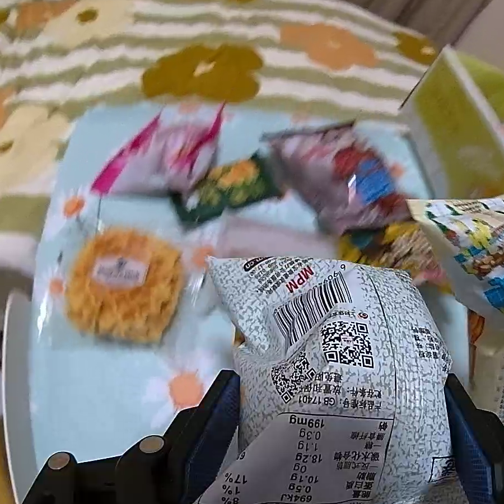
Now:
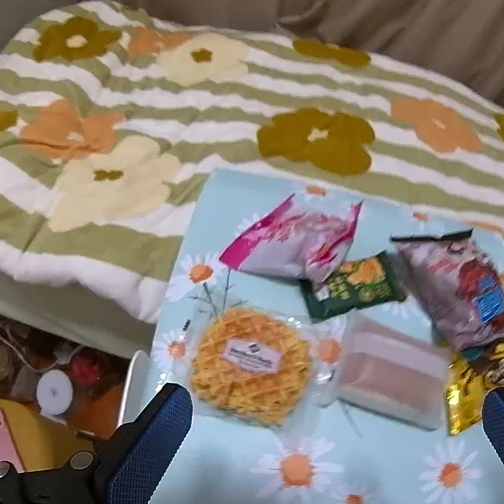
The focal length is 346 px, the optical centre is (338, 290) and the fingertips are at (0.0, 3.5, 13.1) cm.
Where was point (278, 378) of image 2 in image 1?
[146, 291]
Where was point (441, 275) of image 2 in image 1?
[314, 163]
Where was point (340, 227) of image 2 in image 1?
[201, 129]
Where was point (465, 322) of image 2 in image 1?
[344, 205]
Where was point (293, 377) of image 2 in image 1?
[163, 287]
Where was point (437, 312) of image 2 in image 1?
[318, 203]
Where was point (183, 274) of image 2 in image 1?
[58, 211]
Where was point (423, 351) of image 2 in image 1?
[301, 241]
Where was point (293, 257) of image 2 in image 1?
[156, 167]
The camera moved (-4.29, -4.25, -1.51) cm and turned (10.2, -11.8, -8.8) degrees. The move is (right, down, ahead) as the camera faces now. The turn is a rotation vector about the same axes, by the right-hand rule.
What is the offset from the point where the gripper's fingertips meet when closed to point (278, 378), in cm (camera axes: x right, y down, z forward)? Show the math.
In image 1: (146, 291)
Lens distortion: too large to triangulate
Depth ≈ 24.5 cm
Right of the camera ≈ -4.5 cm
Down from the camera ≈ 6.5 cm
From the fingertips = (right, down, depth) − fingertips = (-4.5, 6.5, 24.5) − (0.0, 3.5, 13.1) = (-4.5, 3.0, 11.4) cm
Between the fingers? no
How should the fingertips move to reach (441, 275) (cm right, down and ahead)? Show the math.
In image 1: (314, 163)
Lens distortion: too large to triangulate
Depth ≈ 31.0 cm
Right of the camera ≈ 9.5 cm
Down from the camera ≈ -1.3 cm
From the fingertips = (right, down, depth) − fingertips = (9.5, -1.3, 31.0) − (0.0, 3.5, 13.1) = (9.5, -4.8, 17.9) cm
Between the fingers? no
